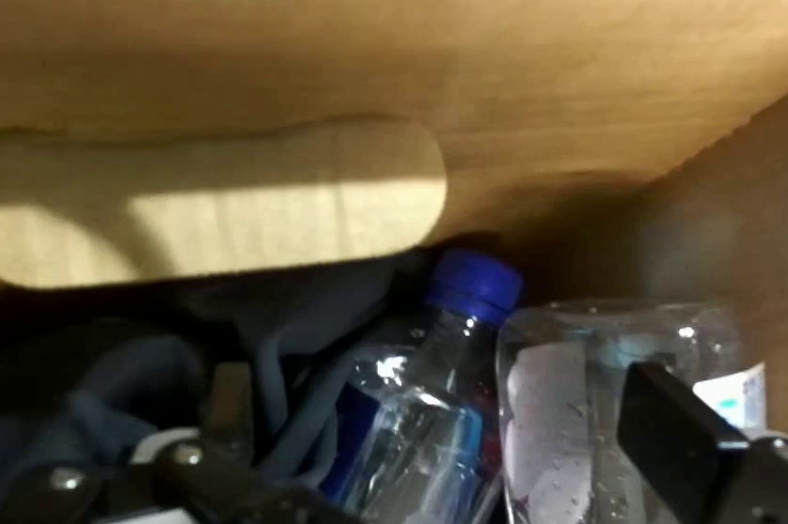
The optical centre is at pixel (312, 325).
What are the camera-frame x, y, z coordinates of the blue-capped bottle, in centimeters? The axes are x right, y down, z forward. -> [3.0, 4.5, 20.5]
